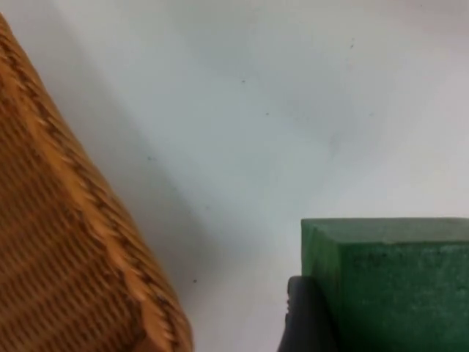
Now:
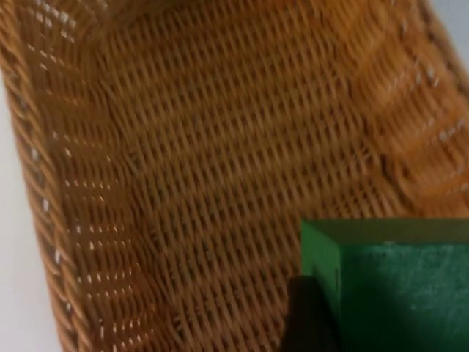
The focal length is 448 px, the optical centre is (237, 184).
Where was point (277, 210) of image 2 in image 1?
[5, 273]
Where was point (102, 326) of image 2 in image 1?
out of view
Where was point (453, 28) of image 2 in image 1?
[128, 93]
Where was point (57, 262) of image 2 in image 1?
out of view
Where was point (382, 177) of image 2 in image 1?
[81, 227]
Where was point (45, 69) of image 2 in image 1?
out of view
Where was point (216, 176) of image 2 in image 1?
out of view
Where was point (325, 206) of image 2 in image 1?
[42, 260]
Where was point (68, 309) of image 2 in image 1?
out of view
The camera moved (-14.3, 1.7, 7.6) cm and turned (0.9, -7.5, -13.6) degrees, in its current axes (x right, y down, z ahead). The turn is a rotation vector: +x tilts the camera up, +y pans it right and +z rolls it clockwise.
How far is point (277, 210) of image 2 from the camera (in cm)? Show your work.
In image 1: (5, 273)
Lens distortion: small
With the camera's turn undone = (5, 273) rotated by (-0.9, 7.5, 13.6) degrees = (60, 228)
Disparity in x = 60 - 277 = -217 px
Pixels from centre = 60 - 237 = -177 px
Depth = (focal length * move right - pixels from centre * move ahead) / disparity = (448 * (-14.3) - (-177) * 7.6) / (-217) = (-6406.4 - (-1345.2)) / (-217) = -5061.2 / (-217) = 23.3 cm
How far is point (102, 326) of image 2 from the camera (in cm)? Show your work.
In image 1: out of view, so can't triangulate
Depth by eye ~ 19.1 cm
